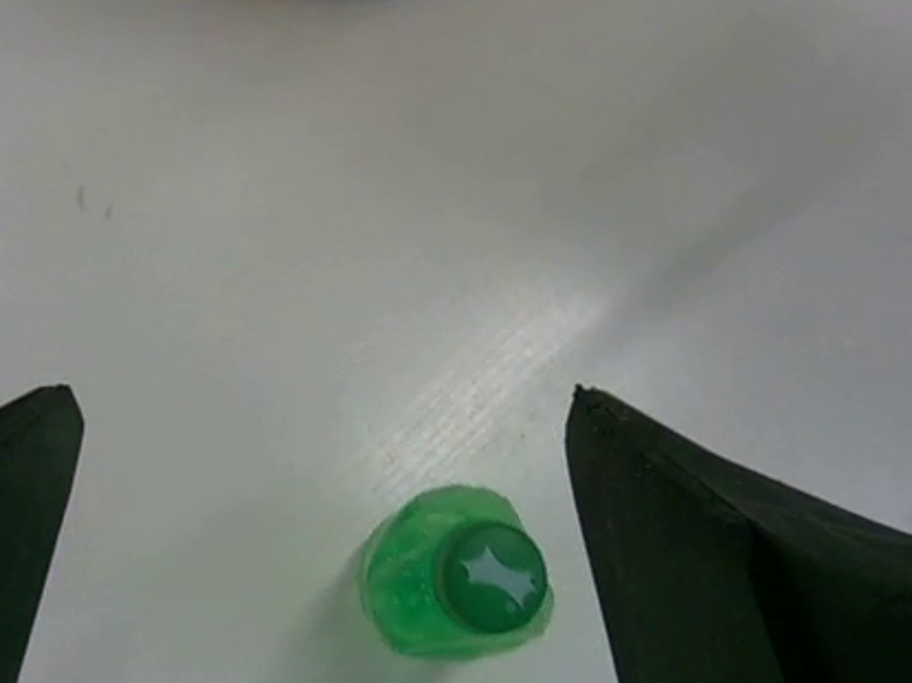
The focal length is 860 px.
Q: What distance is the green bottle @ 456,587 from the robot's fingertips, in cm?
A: 10.1 cm
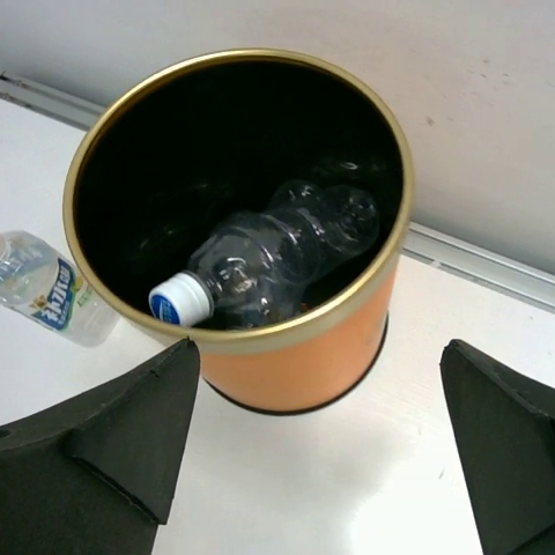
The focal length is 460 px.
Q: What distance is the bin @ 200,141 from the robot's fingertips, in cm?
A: 28.5 cm
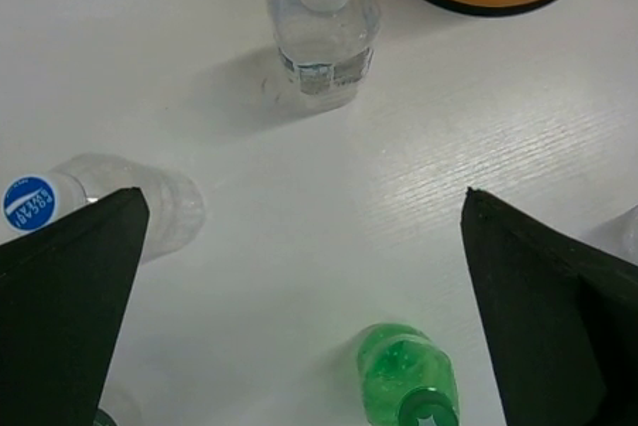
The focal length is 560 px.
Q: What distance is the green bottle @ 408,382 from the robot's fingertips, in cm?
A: 21.2 cm
